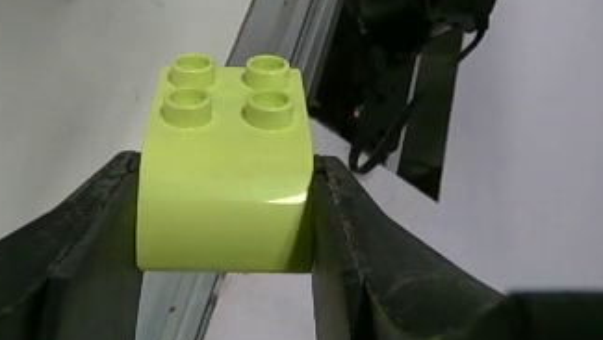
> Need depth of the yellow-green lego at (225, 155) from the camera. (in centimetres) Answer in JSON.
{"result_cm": 13.5}
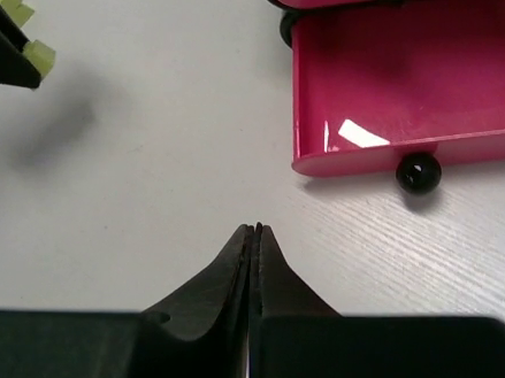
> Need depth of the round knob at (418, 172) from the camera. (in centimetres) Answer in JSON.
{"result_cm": 30.0}
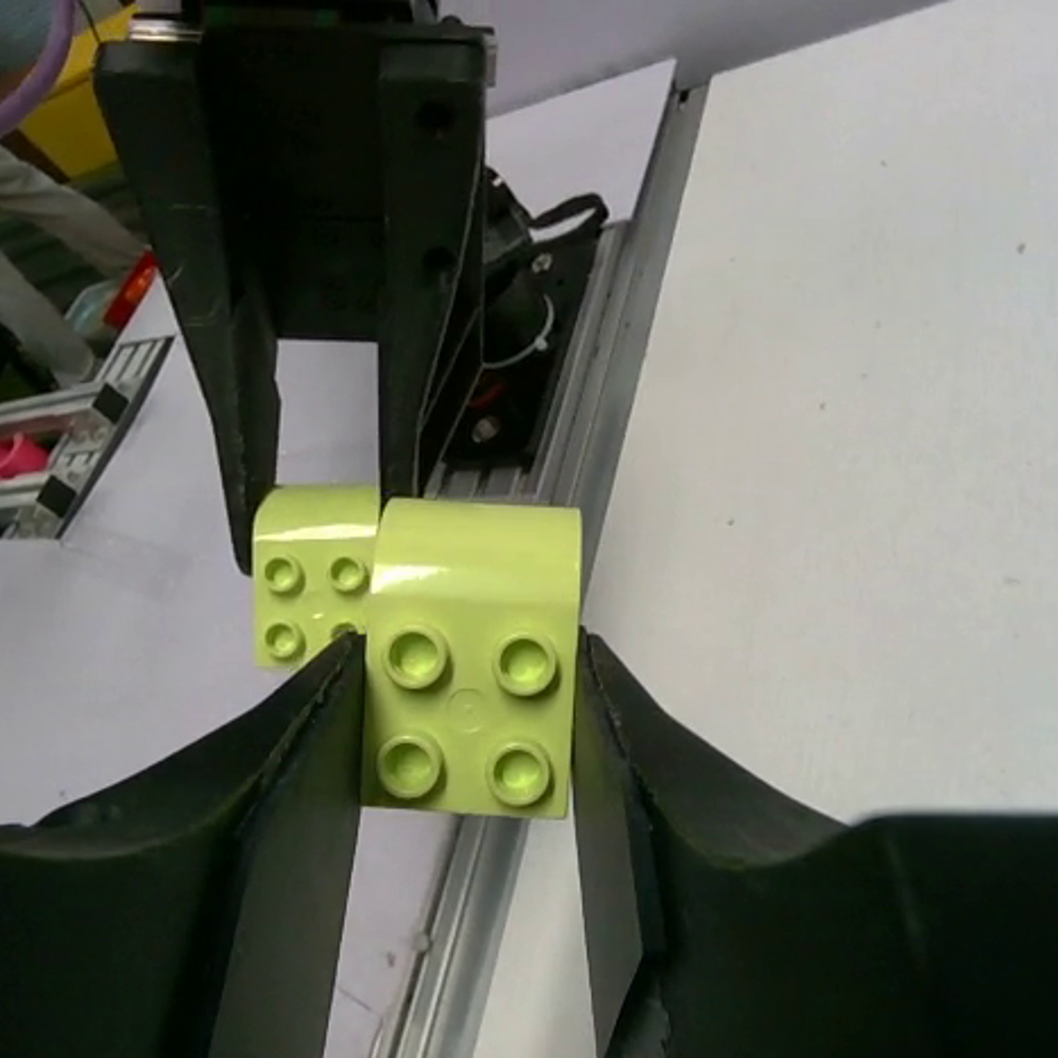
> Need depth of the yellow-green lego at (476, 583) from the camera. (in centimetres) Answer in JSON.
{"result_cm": 13.3}
